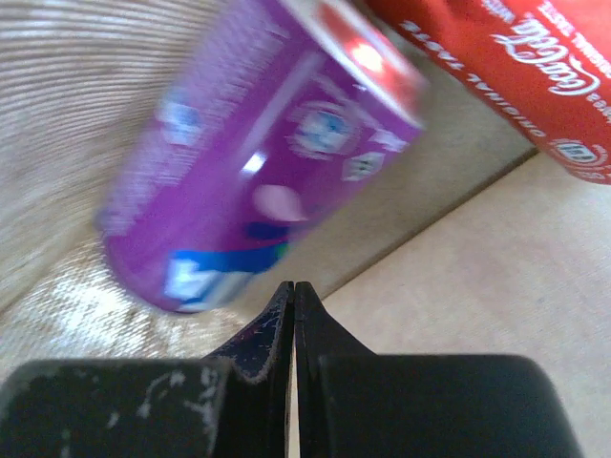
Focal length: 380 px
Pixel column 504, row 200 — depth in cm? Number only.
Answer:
15.3
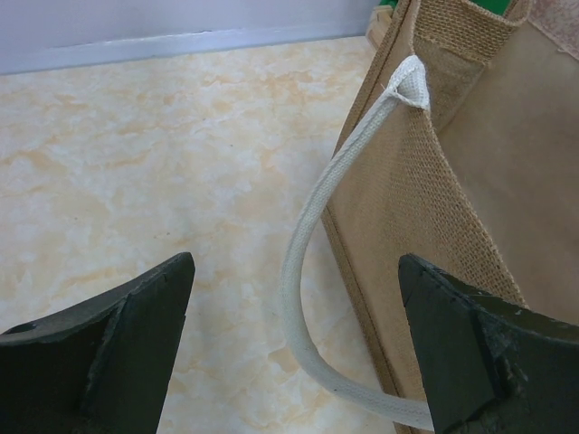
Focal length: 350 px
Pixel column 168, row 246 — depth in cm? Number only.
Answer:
38.8
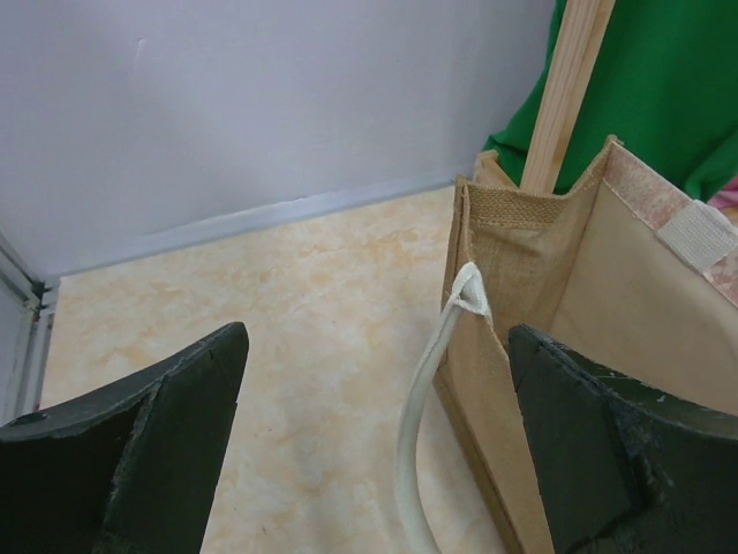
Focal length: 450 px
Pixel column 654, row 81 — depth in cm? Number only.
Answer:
48.1
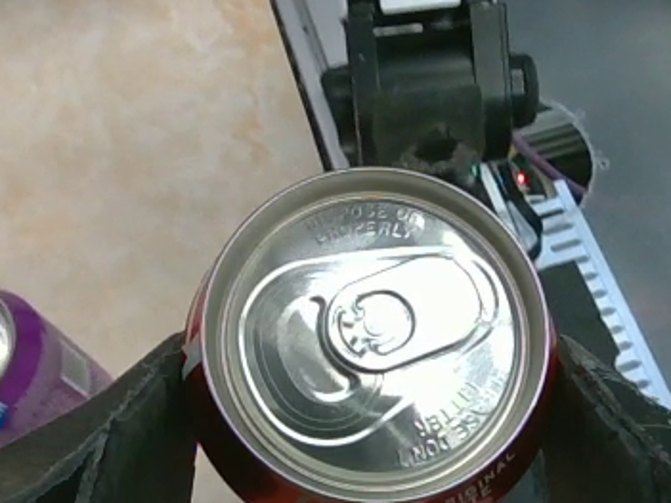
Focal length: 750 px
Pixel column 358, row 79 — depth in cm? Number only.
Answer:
30.6
